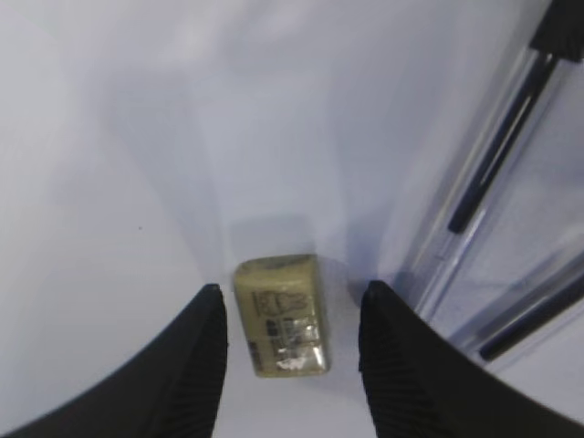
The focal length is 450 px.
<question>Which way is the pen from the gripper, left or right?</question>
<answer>Right</answer>
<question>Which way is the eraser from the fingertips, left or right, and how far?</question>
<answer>Left 0.1 in</answer>
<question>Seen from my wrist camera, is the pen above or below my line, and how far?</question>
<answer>Up 1.3 in</answer>
